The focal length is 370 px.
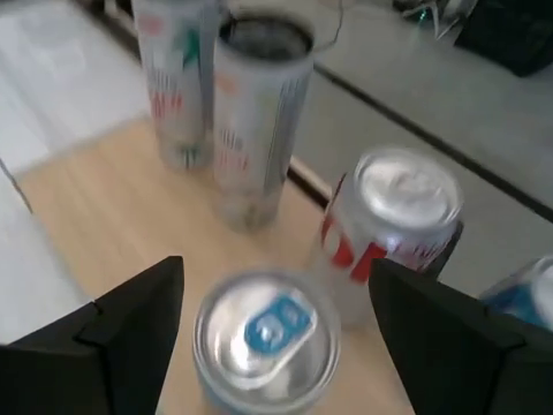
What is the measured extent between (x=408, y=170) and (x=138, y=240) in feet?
0.686

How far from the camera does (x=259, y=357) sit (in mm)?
130

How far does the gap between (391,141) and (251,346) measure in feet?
5.899

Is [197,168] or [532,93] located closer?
[197,168]

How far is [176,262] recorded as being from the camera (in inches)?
3.85

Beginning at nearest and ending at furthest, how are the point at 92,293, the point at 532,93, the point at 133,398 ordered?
1. the point at 133,398
2. the point at 92,293
3. the point at 532,93

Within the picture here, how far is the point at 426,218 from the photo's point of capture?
194 millimetres

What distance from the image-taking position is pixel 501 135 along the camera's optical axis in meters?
1.939

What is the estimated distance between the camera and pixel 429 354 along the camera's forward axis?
8.1 cm

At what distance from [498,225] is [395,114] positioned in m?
0.706

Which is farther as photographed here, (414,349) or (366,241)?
(366,241)

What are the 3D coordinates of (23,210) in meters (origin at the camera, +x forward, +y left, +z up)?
(0.350, 0.253, -0.003)

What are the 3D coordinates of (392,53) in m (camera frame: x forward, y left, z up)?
(2.306, -0.687, 0.923)

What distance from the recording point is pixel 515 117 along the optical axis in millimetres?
2050

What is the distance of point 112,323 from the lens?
0.063m

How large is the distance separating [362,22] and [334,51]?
0.455 meters

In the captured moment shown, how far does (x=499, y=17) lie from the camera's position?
227.3 cm

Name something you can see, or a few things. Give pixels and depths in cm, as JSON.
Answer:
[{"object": "blue-tabbed can", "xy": [266, 338], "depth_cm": 13.3}, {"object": "red-and-white can", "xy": [391, 225], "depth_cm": 19.1}]
